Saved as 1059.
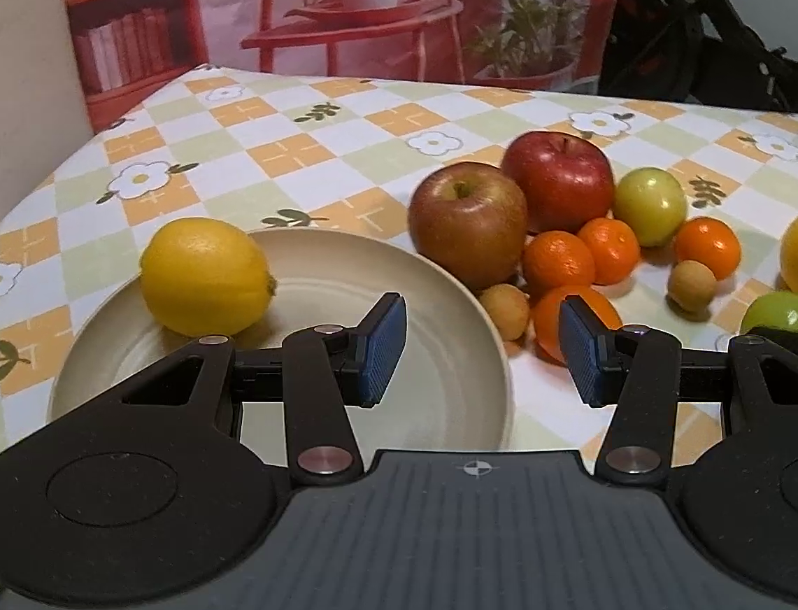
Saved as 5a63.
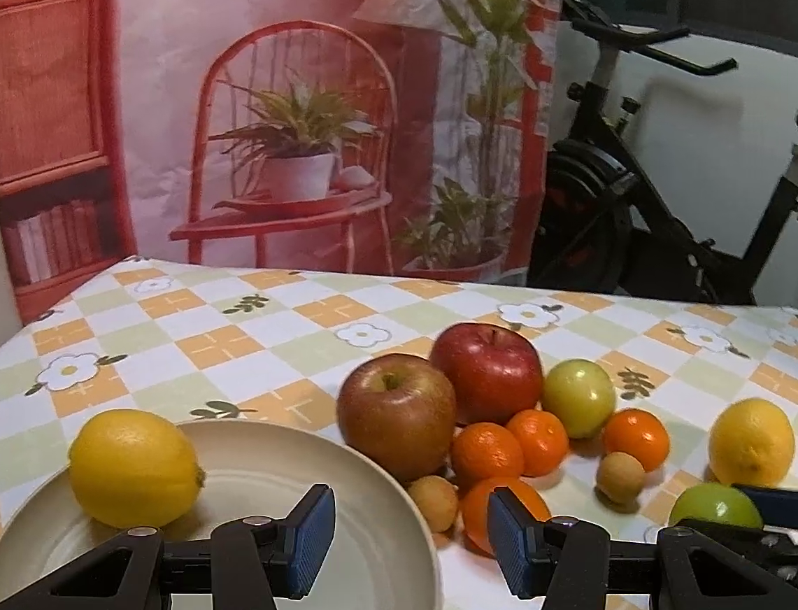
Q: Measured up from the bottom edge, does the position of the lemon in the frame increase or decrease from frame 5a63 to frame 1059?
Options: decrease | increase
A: increase
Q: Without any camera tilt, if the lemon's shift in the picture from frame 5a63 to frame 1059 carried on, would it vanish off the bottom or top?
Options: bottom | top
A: top
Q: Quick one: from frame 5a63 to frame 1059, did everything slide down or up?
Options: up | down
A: up
